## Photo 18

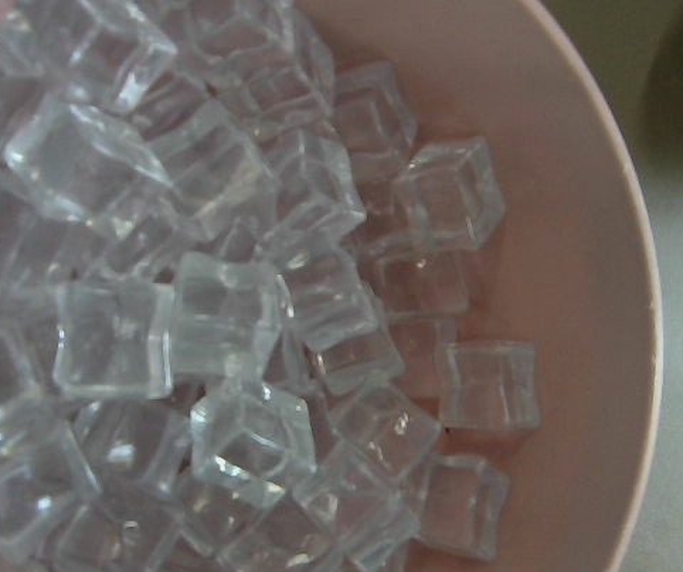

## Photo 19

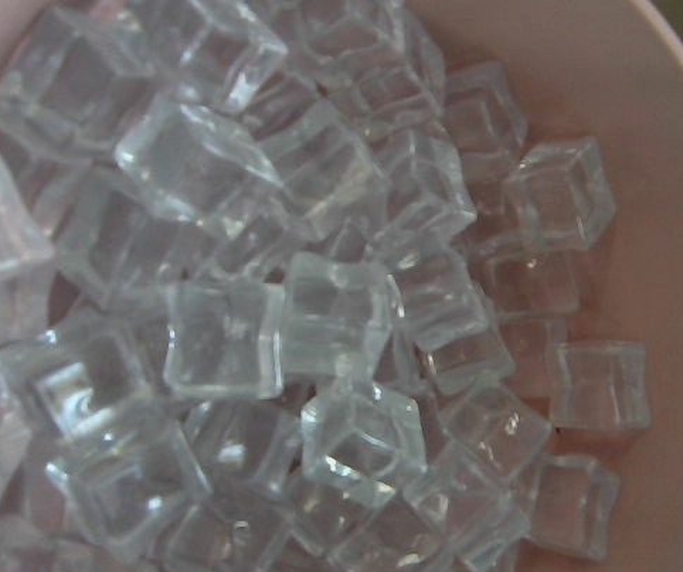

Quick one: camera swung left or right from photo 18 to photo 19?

Left.

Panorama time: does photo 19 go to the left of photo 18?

Yes.

